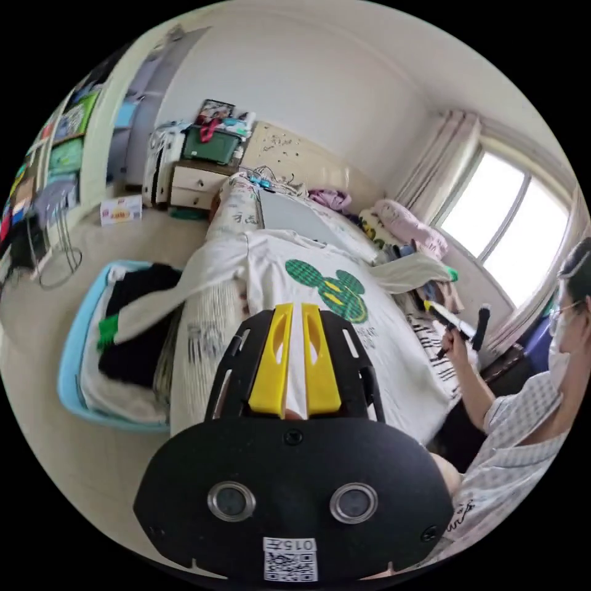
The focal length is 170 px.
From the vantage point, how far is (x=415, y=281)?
696 millimetres

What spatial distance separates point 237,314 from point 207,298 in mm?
70

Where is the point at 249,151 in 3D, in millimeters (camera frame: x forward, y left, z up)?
(1422, 532, 1635)

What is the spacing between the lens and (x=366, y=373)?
72 millimetres

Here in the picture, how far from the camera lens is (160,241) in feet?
3.422

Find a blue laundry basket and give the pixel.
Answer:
(77, 357)

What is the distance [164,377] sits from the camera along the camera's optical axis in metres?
0.337

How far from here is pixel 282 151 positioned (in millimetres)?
1525

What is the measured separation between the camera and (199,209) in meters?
1.353

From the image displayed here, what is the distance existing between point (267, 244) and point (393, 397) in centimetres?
54.6

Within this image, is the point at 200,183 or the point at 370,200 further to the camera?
the point at 370,200

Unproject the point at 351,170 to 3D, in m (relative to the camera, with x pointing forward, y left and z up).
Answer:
(1.891, -0.728, 1.775)

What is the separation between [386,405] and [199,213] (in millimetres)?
1887

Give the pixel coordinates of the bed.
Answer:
[233,217]

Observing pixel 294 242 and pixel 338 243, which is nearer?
pixel 294 242

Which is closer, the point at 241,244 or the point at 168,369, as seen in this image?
the point at 168,369

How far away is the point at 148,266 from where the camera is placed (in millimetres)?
487

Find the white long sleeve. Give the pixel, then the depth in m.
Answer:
[308,289], 0.446 m

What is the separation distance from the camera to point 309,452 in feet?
0.133

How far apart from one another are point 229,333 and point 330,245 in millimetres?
610
